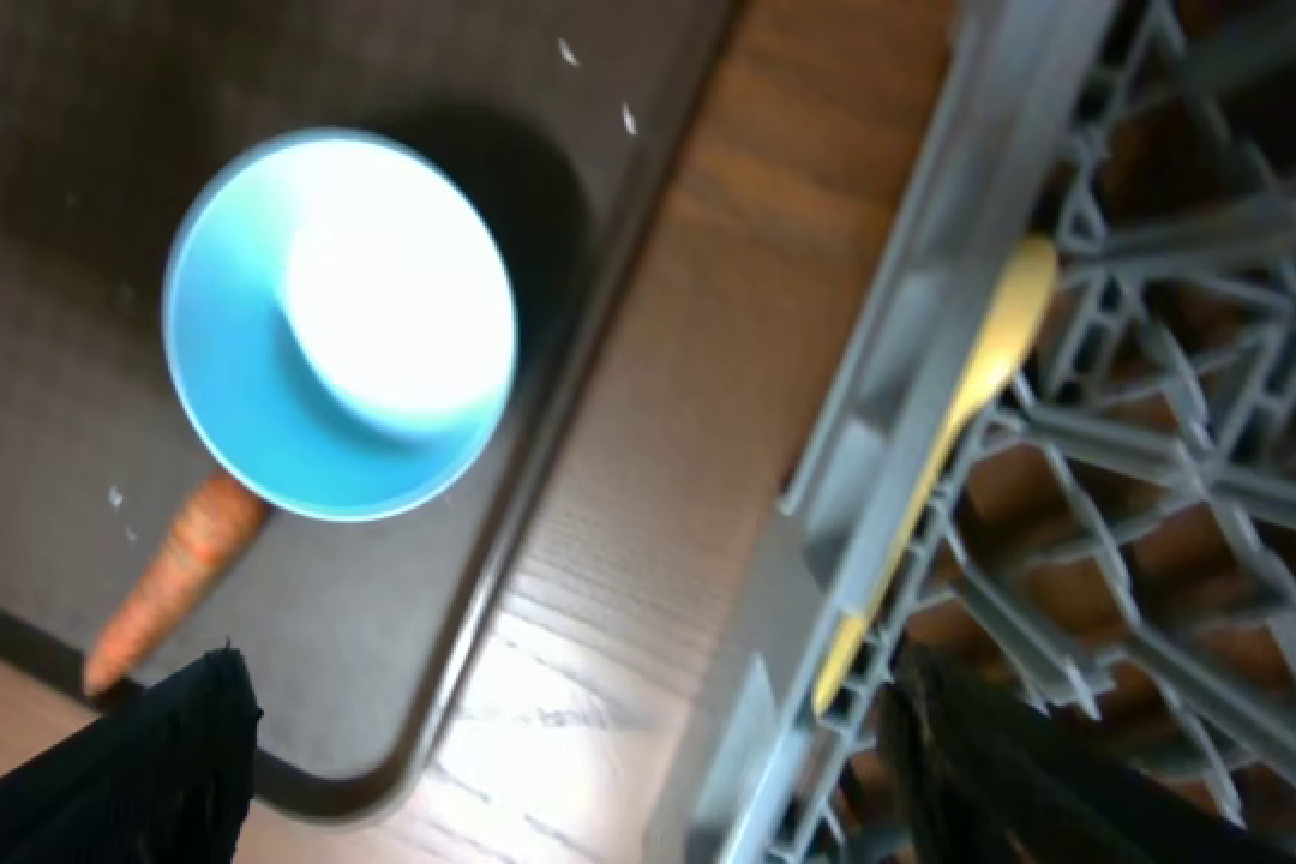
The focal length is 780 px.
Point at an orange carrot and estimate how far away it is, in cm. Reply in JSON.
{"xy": [219, 519], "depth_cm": 28.6}
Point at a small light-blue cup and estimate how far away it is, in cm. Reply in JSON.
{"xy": [342, 471], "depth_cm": 28.2}
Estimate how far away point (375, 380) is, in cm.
29.3
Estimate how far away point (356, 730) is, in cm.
31.4
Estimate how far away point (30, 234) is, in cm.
31.7
